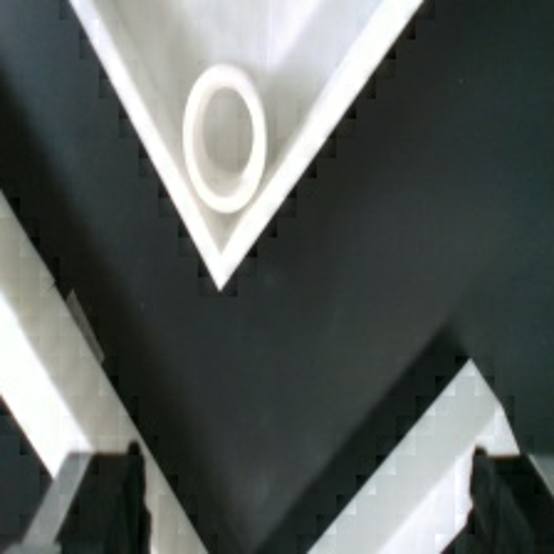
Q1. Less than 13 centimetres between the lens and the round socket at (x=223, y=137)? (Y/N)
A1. N.

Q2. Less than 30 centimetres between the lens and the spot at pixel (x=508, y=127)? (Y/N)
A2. Y.

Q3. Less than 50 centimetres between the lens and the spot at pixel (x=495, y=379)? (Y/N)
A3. Y.

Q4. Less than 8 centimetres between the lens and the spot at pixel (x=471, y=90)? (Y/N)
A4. N.

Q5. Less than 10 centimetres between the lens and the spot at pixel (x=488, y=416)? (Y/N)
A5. N.

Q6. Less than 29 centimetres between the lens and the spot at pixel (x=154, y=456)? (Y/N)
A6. Y.

